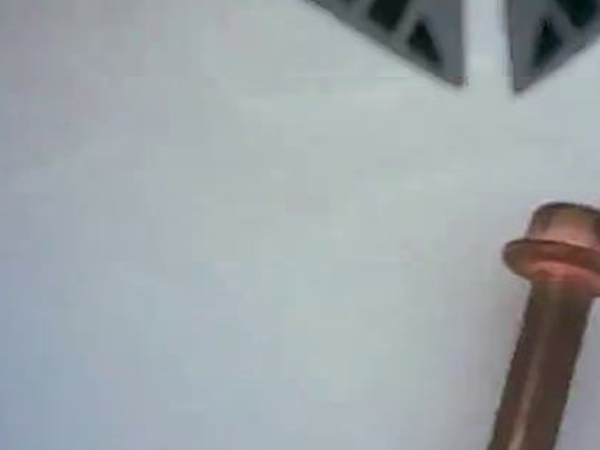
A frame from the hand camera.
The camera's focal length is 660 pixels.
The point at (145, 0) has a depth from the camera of 20.7 centimetres.
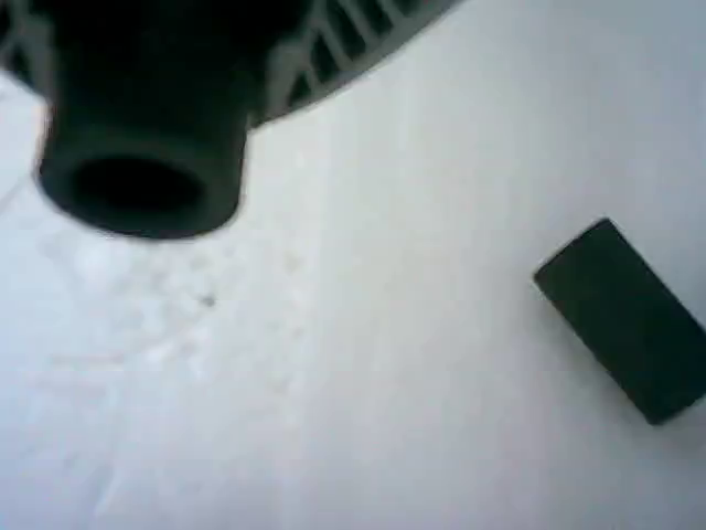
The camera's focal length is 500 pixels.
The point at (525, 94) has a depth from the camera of 19.7 centimetres.
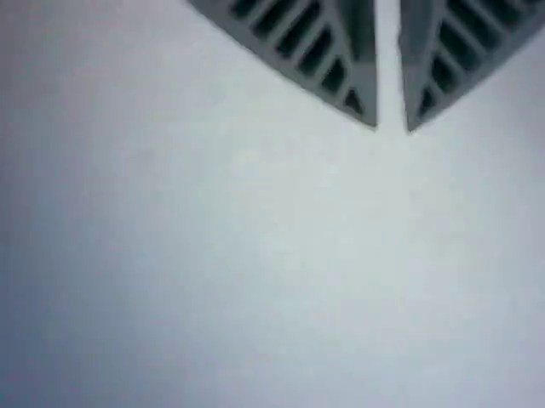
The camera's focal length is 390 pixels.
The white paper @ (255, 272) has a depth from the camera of 18.6 centimetres.
